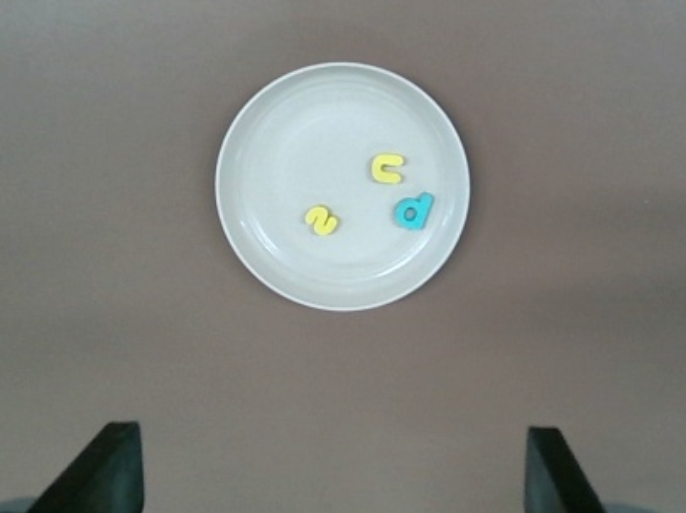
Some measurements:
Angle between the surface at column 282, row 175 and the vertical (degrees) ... 87
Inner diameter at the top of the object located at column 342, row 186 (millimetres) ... 189
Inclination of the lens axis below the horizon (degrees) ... 73
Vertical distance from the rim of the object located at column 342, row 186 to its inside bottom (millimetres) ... 16
